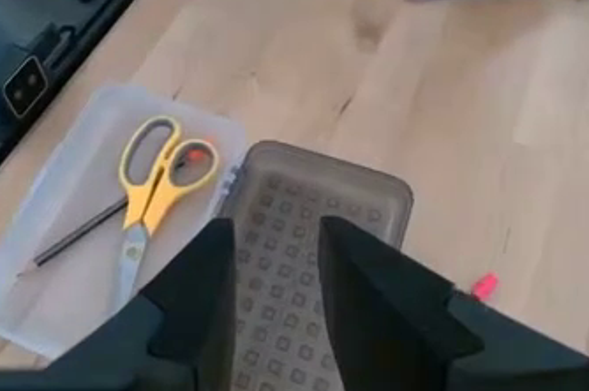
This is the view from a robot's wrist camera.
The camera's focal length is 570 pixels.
Q1. How much approach distance remains between the fingertips and the dark pencil at (83, 231)? (in inches) Number only.
A1. 12

Q2. What depth does the camera see the scissors at (152, 178) at? (in inches) Number only.
A2. 18

Q3. In 3D, how far are the fingertips from the lid at (288, 298)? (in inches) Number only.
A3. 13

Q4. Is the dark pencil at (83, 231) left or right of the robot hand?
A4. left

Q5. From the wrist camera, does the scissors at (152, 178) show up left or right of the gripper?
A5. left

